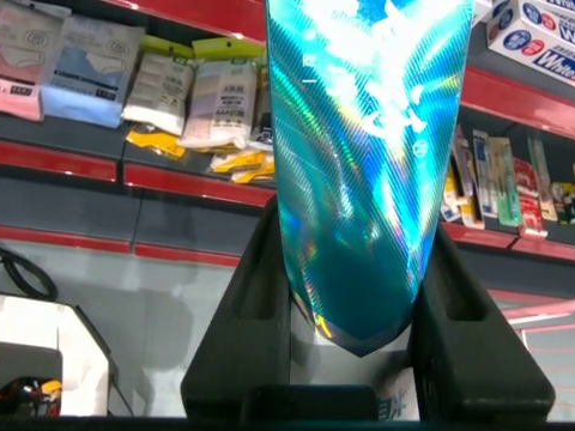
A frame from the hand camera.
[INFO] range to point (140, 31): 0.759 metres
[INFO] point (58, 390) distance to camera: 0.861 metres
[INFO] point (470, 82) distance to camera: 0.417 metres
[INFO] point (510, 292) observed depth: 1.332 metres
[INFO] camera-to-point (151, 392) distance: 1.071 metres
